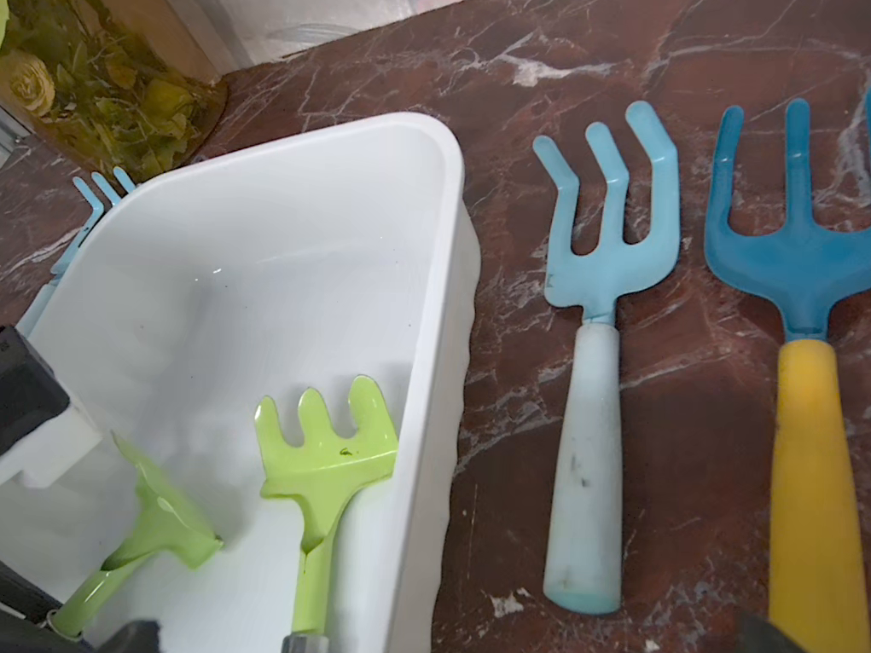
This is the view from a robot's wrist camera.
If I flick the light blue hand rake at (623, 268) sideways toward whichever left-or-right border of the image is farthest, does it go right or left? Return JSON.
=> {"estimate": "left"}
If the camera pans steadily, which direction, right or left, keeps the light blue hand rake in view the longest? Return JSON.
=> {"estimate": "right"}
